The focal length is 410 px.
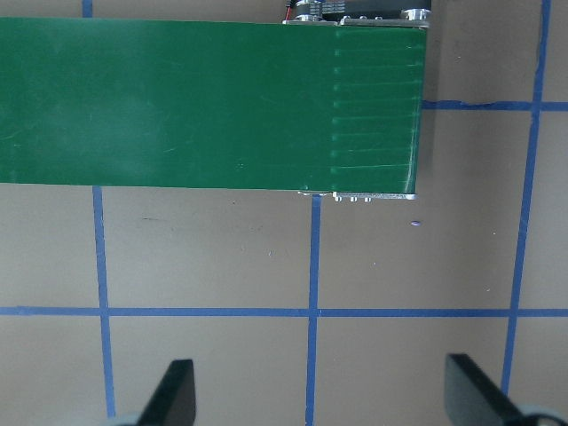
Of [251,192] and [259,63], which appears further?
[251,192]

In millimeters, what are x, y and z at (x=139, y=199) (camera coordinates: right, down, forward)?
(-166, -15, 461)

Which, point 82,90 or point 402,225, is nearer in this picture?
point 82,90

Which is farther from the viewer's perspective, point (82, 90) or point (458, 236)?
point (458, 236)

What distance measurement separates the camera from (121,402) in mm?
504

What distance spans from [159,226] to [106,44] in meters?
0.195

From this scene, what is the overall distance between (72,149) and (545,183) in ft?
1.639

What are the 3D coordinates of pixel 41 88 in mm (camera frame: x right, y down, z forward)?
(-224, -113, 372)

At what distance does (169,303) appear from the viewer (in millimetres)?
483

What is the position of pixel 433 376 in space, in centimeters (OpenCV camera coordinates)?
(17.9, 20.2, 50.3)

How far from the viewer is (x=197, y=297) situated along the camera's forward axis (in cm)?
48.2

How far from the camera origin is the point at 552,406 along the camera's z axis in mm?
513

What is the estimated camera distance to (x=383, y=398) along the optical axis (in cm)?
50.8

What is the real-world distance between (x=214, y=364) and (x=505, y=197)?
15.47 inches

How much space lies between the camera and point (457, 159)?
458 mm

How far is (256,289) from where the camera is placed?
0.481 meters

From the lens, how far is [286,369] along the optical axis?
49.9cm

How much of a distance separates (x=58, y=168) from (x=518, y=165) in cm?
48.0

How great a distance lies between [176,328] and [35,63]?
0.313 meters

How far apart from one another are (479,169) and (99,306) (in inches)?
18.31

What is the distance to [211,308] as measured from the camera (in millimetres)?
485
